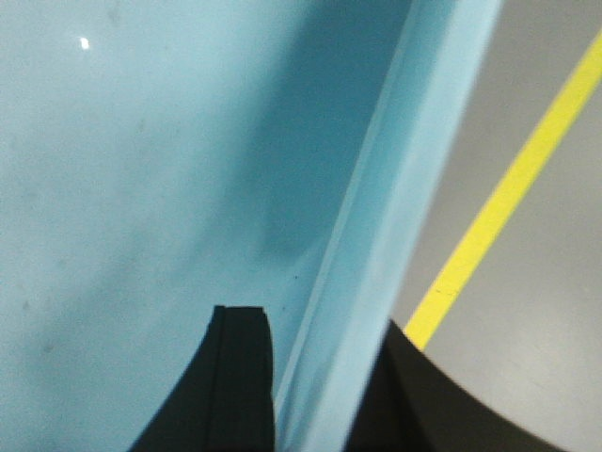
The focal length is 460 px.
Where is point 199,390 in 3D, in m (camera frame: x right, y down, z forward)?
(-0.017, 0.031, 0.081)

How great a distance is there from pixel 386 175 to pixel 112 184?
9.2 centimetres

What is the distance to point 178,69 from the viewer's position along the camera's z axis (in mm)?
165

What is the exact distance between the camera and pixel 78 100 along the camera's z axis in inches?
6.22

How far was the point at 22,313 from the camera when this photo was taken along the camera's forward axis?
0.169m

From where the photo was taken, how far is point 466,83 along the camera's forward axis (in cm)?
9.3

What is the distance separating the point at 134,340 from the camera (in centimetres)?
17.0

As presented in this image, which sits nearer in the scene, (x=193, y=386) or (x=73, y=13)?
(x=193, y=386)

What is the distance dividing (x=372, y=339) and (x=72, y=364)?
0.131 m

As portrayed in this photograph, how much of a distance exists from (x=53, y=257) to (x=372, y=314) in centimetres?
12.7

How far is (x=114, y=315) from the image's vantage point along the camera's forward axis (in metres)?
0.163

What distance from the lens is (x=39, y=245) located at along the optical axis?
0.168 m

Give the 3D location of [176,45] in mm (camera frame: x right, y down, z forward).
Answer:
(-44, -59, 167)

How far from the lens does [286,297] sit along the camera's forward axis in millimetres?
197

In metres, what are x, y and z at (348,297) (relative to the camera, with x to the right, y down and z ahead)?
(0.011, 0.020, 0.107)

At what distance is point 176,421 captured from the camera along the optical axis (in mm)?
73

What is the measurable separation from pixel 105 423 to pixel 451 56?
18.2 centimetres

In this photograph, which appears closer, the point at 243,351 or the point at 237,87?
the point at 243,351

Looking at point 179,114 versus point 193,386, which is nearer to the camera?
point 193,386

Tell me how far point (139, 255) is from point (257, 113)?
6.6cm

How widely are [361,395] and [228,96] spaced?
0.121m
